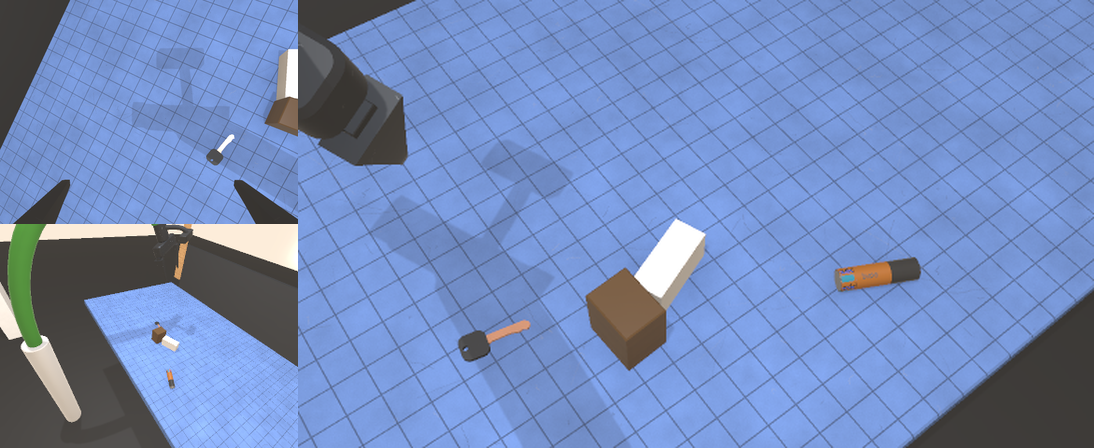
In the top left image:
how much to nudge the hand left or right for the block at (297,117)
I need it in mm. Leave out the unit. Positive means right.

+186

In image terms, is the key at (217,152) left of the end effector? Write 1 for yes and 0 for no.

0

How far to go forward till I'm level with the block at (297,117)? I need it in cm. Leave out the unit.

13.6

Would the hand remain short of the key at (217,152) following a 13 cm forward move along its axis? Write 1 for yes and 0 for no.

1

